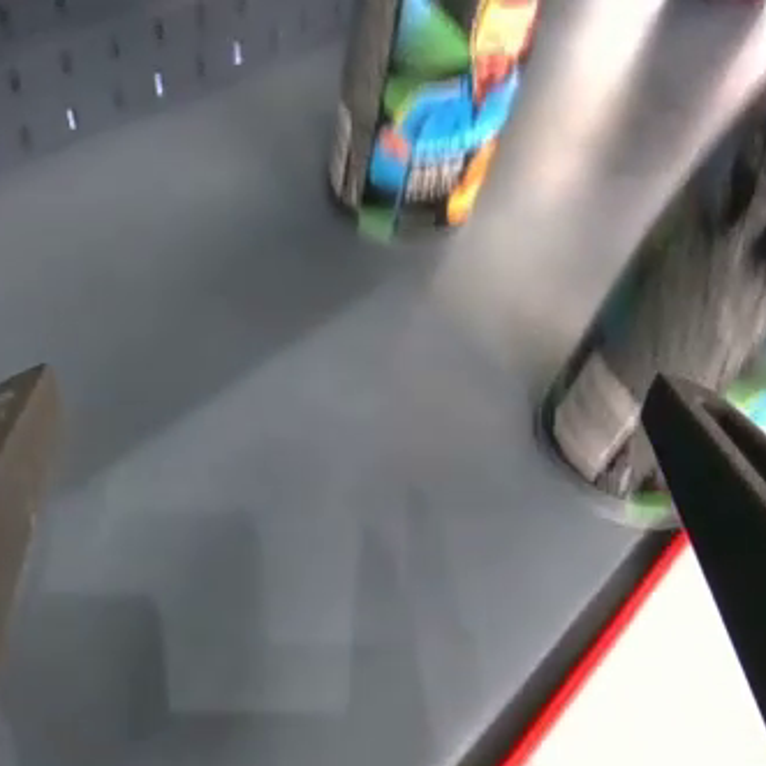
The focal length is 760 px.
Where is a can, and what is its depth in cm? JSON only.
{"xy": [436, 49], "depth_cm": 26.8}
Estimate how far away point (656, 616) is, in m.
0.243
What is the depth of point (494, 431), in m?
0.272
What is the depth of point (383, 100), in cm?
28.8
